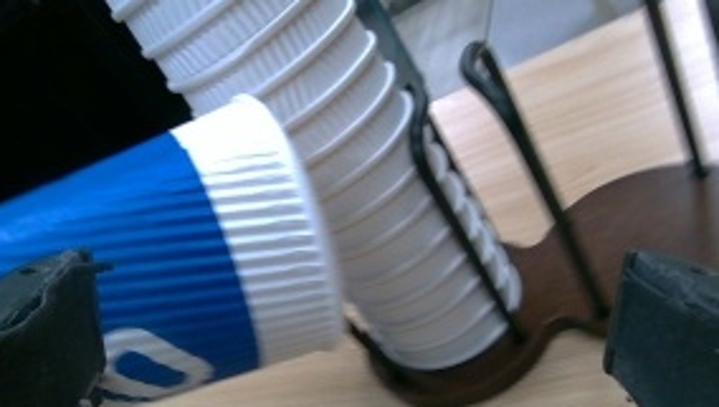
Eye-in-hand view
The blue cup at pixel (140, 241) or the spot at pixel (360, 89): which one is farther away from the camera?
spot at pixel (360, 89)
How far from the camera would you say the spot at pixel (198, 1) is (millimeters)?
179
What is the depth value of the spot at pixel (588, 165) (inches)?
13.9
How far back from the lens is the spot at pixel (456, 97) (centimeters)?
52.4
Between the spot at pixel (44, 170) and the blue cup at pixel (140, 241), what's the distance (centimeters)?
116.3
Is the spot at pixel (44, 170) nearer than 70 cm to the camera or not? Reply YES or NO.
NO
